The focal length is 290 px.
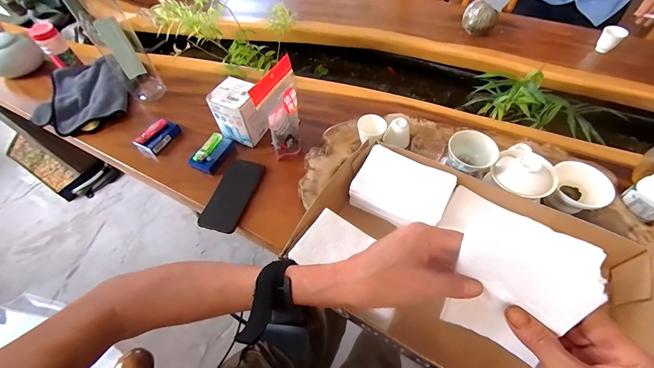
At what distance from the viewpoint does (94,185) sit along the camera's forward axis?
1.500 m

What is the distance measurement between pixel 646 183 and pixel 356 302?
550 mm

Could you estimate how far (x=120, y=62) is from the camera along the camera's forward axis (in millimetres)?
775

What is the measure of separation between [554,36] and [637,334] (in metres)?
0.828

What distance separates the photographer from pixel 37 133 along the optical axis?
4.123ft

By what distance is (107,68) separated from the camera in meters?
0.798

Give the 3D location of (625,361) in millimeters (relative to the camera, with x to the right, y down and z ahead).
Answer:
(221, 132, 217)

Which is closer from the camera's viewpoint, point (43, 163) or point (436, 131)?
point (436, 131)

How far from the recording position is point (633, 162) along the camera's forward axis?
0.569 m

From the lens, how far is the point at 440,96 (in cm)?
86.2

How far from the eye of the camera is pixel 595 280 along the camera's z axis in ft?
0.667

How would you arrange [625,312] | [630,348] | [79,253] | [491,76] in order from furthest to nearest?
[79,253] → [491,76] → [625,312] → [630,348]

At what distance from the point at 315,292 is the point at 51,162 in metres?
1.891

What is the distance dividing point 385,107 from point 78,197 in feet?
5.331

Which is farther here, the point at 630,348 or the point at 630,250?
the point at 630,250

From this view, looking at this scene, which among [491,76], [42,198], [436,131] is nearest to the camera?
[436,131]

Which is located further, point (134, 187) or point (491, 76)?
point (134, 187)

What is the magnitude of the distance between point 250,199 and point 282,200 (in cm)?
6.4

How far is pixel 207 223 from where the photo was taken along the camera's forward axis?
0.552 m

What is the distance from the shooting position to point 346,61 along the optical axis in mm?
1051

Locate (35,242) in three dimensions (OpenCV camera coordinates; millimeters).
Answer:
(-1350, 269, 1351)

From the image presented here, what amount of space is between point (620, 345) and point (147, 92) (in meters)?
0.981

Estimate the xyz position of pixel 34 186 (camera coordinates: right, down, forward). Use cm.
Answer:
(-151.7, 1.2, 151.4)
